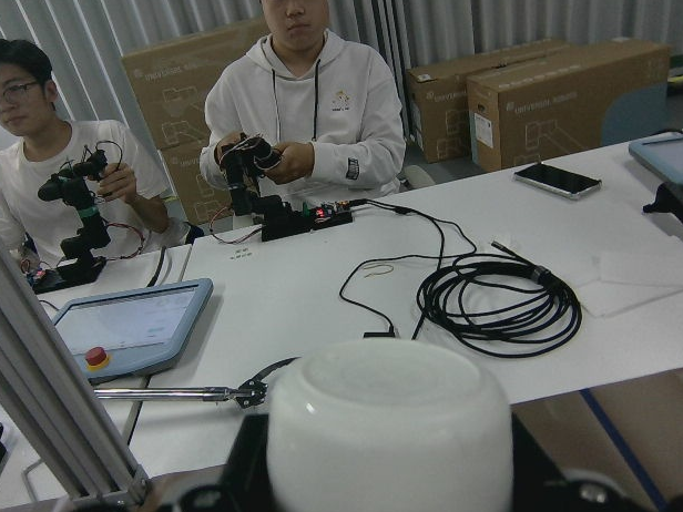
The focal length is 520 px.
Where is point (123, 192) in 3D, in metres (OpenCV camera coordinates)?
(-0.514, -0.151, 1.216)

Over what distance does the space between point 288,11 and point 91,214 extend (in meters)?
0.658

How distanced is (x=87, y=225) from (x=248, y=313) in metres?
0.453

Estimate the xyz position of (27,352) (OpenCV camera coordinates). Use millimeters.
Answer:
(-247, 76, 405)

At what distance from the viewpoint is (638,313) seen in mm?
702

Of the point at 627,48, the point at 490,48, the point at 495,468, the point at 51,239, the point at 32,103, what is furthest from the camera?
the point at 490,48

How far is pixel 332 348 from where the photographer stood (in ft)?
0.464

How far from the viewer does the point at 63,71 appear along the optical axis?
2968 mm

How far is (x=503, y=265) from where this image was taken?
82.8 cm

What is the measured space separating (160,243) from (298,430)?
1.449m

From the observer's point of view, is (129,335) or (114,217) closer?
(129,335)

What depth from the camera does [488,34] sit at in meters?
3.158

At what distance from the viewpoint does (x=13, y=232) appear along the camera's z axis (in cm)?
144.3

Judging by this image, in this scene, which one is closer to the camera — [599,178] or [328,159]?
[599,178]

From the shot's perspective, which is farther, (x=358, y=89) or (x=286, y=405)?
(x=358, y=89)

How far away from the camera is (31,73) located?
1.270 m

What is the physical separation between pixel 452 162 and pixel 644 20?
1.542 metres

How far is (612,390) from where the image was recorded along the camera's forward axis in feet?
1.685

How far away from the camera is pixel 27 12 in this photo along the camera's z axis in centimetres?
280.3

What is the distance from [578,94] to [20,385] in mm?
2709

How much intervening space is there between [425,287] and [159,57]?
2.286m

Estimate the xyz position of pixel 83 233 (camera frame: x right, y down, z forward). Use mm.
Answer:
(-542, -48, 1084)

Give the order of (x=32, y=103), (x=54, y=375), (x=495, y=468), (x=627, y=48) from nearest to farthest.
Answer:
(x=495, y=468)
(x=54, y=375)
(x=32, y=103)
(x=627, y=48)
